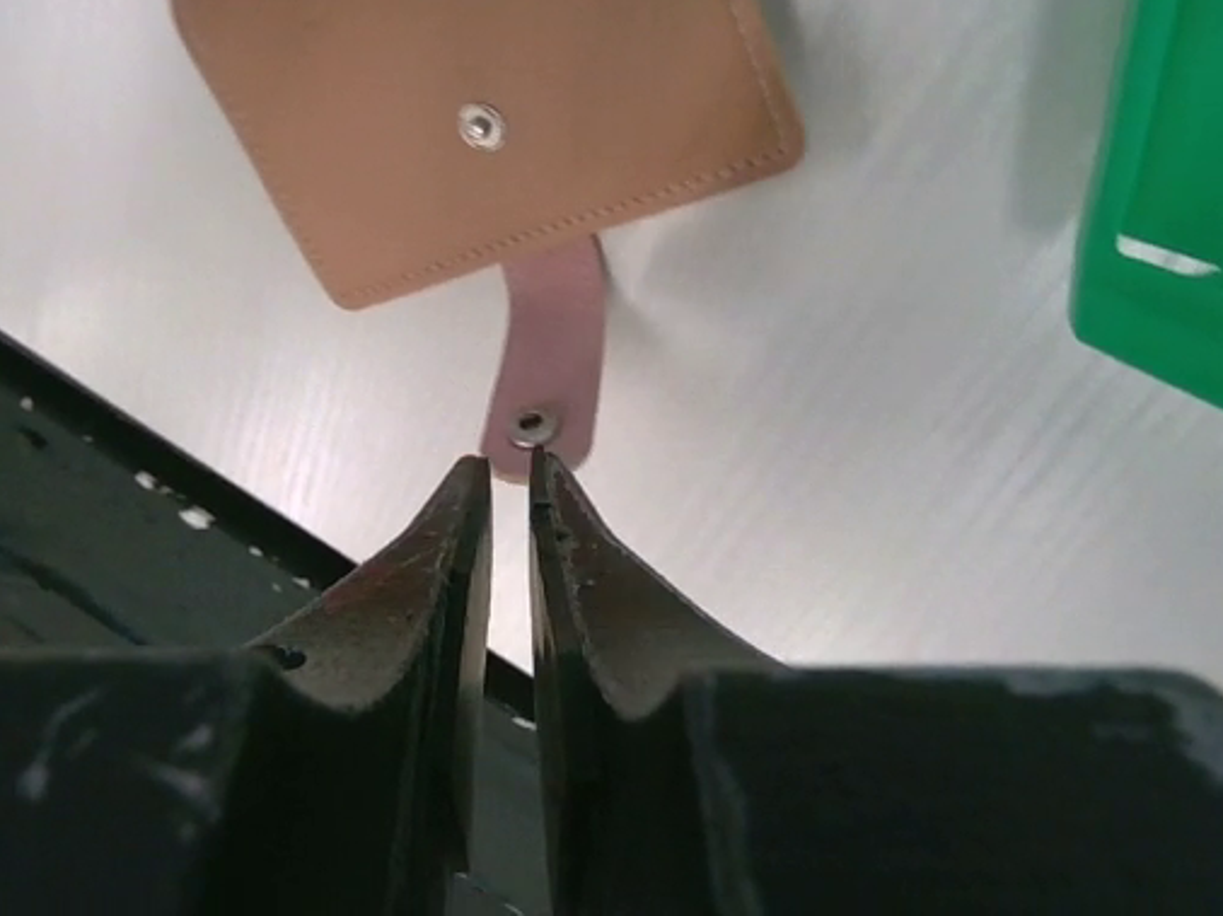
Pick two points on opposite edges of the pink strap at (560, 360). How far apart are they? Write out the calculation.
Actual size ~ 2.2 cm
Endpoints: (503, 353), (601, 365)
Size in pixels = sqrt((601 - 503)**2 + (365 - 353)**2) = 99 px
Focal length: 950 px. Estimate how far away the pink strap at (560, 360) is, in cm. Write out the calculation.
Depth = focal length * actual size / size in pixels = 950 * 2.2 / 99 = 21.1 cm
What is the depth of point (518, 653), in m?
0.24
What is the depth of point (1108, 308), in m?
0.13
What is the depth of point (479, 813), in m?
0.26
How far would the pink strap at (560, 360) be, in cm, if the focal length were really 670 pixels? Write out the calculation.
Depth = focal length * actual size / size in pixels = 670 * 2.2 / 99 = 14.9 cm
